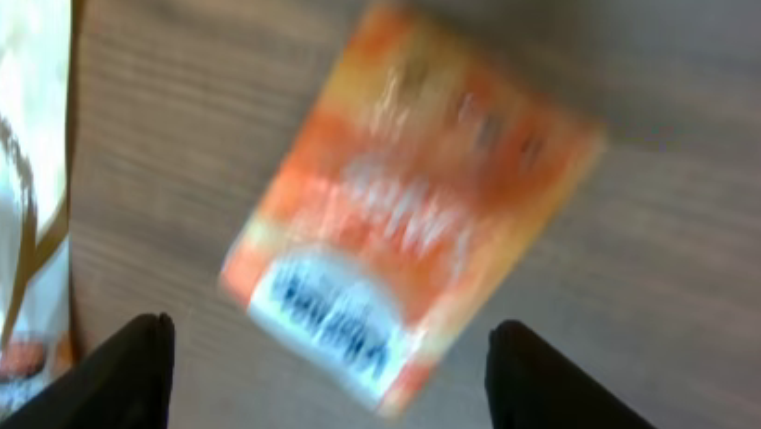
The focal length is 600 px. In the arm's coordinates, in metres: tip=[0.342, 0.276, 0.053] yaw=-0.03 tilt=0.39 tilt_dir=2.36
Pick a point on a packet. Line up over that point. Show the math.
Packet: at (437, 164)
Spot straight below the gripper: (380, 268)
Offset right in the image ≈ 0.011 m
Offset up in the image ≈ 0.022 m
Image right, in the arm's axes = (cos(yaw), sin(yaw)) = (cos(-0.03), sin(-0.03)) = (1.000, -0.030)
Image up, in the arm's axes = (-sin(yaw), cos(yaw)) = (0.030, 1.000)
Move = offset right × image right + offset up × image up = 0.011 × (1.000, -0.030) + 0.022 × (0.030, 1.000) = (0.012, 0.022) m
Target = tip + move = (0.342, 0.276) + (0.012, 0.022) = (0.354, 0.298) m
Distance to move = √(0.012² + 0.022²) = 0.025 m
Lined up already (within 0.02 m)? 0.025 ≥ 0.02, so no
